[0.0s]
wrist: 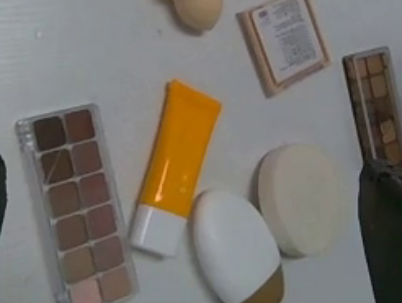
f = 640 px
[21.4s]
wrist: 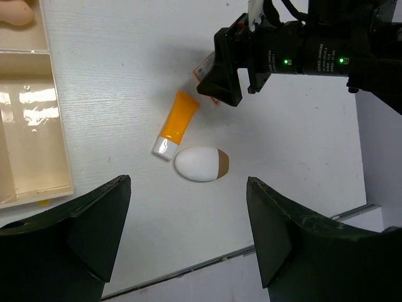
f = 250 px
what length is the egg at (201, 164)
10.0 cm end to end.
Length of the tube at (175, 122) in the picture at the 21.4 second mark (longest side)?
Around 11.9 cm, longest side.
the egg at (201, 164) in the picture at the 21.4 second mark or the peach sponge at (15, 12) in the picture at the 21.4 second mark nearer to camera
The peach sponge is nearer.
